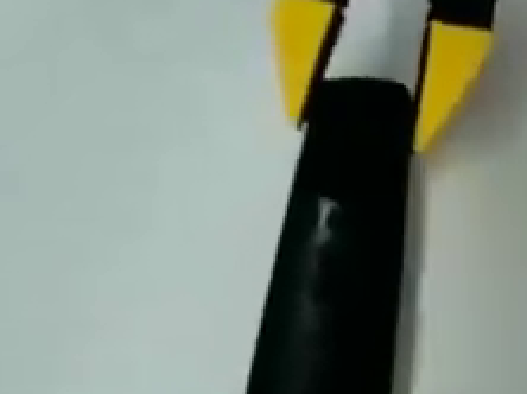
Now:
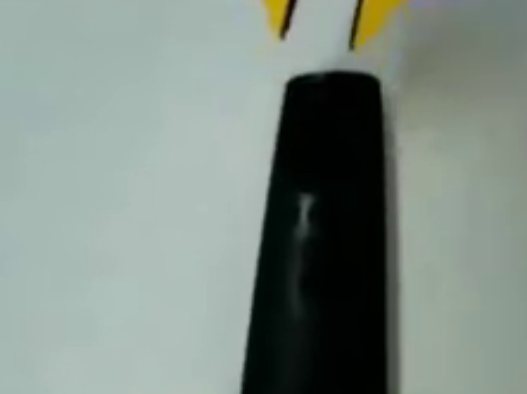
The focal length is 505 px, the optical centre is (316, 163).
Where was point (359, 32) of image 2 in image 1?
moved
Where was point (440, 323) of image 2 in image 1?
out of view
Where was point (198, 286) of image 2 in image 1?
out of view
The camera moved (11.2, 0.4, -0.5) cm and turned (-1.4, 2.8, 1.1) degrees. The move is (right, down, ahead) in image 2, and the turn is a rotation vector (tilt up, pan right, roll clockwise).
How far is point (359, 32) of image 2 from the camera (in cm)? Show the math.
In image 1: it moved, so can't triangulate
Depth ≈ 16.9 cm
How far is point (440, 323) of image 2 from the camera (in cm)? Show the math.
In image 1: out of view, so can't triangulate
Depth ≈ 14.4 cm
